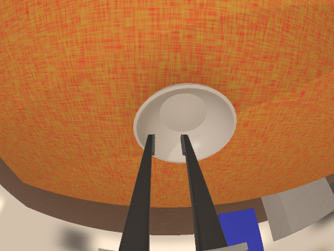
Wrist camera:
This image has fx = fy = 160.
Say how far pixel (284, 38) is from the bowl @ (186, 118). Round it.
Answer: 14 centimetres.
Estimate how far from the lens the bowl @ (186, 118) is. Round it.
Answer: 18 centimetres.
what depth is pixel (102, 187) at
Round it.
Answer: 30 centimetres.
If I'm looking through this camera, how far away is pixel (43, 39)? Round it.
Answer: 12 centimetres.
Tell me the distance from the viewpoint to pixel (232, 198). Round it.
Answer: 35 centimetres.
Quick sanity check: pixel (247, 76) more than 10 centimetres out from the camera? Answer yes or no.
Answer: Yes.
